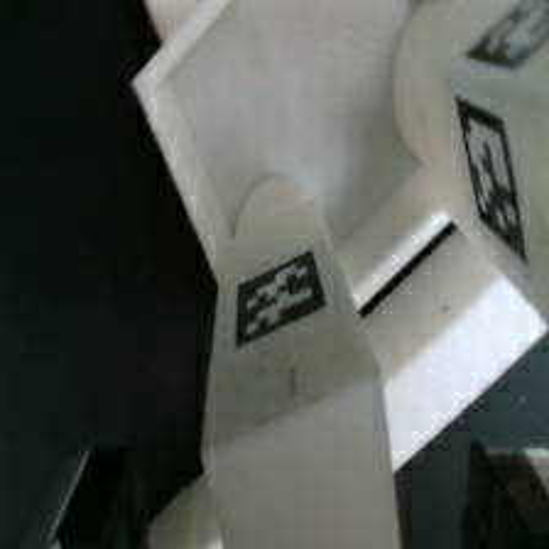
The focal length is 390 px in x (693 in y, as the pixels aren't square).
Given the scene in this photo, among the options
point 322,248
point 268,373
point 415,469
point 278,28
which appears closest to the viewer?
point 268,373

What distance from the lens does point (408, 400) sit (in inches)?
5.53

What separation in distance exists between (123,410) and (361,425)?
124mm

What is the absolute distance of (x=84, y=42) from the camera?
0.443ft

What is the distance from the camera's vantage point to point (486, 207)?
0.332 feet

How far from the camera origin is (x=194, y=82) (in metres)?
0.141

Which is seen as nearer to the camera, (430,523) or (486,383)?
(486,383)

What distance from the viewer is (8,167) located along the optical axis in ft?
0.461

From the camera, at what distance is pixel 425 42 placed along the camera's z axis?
0.407 ft

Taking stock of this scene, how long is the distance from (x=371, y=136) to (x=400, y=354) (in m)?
0.048

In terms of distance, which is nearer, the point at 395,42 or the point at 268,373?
the point at 268,373

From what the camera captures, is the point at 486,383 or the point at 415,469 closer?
the point at 486,383

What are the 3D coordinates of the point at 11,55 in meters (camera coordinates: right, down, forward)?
(-0.092, -0.042, 0.134)

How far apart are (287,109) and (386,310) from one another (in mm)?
61

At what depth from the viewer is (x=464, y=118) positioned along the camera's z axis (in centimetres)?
10.0

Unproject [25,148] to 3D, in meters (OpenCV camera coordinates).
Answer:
(-0.091, -0.025, 0.140)

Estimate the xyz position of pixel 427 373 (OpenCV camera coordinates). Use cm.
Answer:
(5.4, 2.1, 14.0)

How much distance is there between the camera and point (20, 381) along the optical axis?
15.6cm

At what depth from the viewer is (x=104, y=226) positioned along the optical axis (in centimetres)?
14.7

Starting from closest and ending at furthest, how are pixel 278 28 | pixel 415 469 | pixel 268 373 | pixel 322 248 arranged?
pixel 268 373
pixel 322 248
pixel 278 28
pixel 415 469

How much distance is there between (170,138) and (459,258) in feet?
0.358

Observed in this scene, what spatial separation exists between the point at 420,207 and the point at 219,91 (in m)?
0.076

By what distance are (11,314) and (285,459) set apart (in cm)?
13.4
